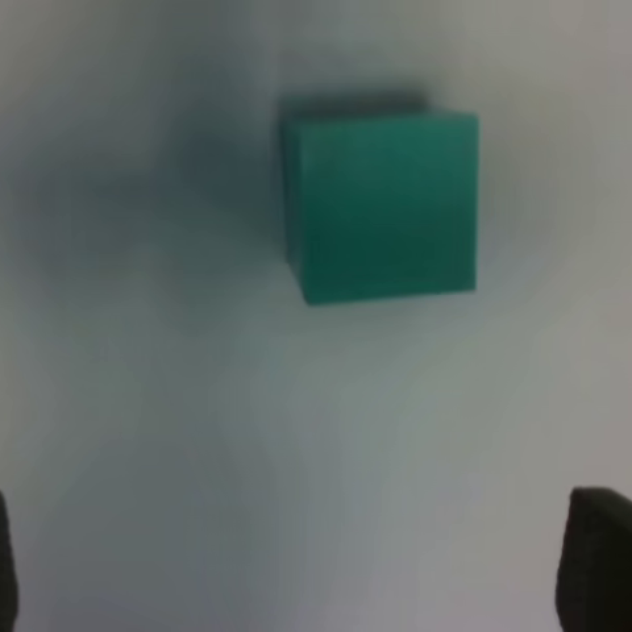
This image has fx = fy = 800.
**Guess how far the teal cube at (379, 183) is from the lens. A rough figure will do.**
Around 0.17 m.

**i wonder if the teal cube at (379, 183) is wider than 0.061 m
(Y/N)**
N.

